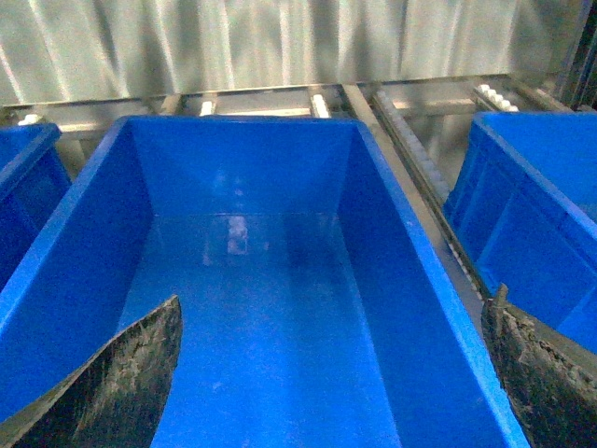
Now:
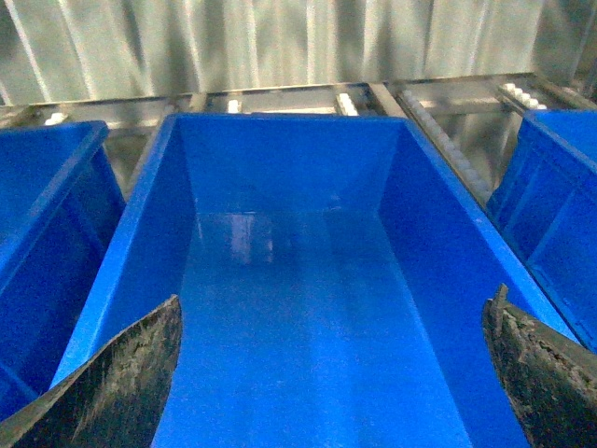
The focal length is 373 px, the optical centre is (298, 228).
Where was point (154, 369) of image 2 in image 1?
on the gripper
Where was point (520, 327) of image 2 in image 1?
on the gripper
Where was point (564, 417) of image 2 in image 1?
on the gripper
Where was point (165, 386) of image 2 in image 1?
on the gripper
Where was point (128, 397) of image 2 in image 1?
on the gripper
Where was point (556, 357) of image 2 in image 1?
on the gripper
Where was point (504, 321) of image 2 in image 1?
on the gripper
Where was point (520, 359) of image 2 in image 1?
on the gripper
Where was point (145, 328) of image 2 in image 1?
on the gripper
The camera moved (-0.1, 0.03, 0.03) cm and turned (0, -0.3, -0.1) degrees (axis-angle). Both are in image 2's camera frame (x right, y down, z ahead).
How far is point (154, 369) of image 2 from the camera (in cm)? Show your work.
In image 1: it moves with the camera, so can't triangulate
Estimated depth ≈ 8.6 cm
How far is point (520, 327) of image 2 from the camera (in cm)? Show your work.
In image 1: it moves with the camera, so can't triangulate
Estimated depth ≈ 8.5 cm
